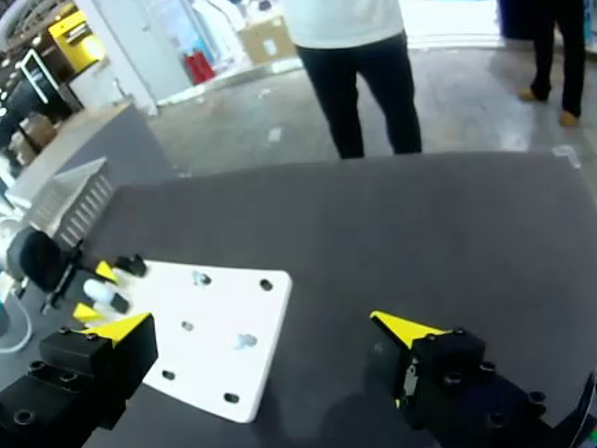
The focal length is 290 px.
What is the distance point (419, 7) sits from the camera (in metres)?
2.29

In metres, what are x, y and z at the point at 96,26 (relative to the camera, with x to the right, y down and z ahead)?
(-2.278, -2.281, 2.179)

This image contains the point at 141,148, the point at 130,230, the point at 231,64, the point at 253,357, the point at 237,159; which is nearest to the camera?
the point at 253,357

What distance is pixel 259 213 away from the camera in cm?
38.5

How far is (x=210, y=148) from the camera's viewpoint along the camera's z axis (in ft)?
6.91

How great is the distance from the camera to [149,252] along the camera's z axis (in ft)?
1.33

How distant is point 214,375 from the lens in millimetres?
249

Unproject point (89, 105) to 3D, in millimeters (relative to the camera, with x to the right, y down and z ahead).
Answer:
(-3555, -2034, 3777)

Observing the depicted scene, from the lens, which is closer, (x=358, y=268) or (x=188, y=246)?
(x=358, y=268)

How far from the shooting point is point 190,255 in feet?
1.23

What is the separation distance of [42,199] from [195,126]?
2097mm

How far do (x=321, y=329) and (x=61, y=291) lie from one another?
0.36 m

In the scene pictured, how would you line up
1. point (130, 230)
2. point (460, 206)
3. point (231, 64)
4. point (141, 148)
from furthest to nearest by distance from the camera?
point (231, 64), point (141, 148), point (130, 230), point (460, 206)

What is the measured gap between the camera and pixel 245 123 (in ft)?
7.22

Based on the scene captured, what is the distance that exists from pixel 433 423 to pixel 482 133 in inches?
68.36

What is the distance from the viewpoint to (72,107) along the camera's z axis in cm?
390.0

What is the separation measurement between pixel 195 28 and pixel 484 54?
318.9 centimetres

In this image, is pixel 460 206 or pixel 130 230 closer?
pixel 460 206

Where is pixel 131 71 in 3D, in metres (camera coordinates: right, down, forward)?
(-1.986, -1.860, 2.776)

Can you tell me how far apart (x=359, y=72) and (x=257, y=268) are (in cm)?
77.7

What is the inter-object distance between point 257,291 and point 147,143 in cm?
128.7

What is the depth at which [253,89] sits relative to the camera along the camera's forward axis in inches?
105.34

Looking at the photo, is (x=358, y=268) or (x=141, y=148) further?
(x=141, y=148)
